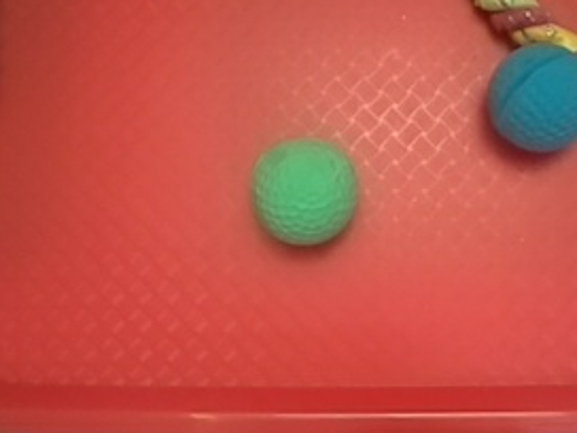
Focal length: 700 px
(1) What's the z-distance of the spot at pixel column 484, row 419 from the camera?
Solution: 25.7 centimetres
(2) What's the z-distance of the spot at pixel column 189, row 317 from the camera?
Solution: 29.0 centimetres
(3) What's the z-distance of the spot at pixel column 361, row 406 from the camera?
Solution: 26.8 centimetres
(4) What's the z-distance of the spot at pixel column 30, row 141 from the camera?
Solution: 30.9 centimetres
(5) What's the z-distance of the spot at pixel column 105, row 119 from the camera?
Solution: 30.5 centimetres
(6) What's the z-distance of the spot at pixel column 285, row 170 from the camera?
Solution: 25.4 centimetres
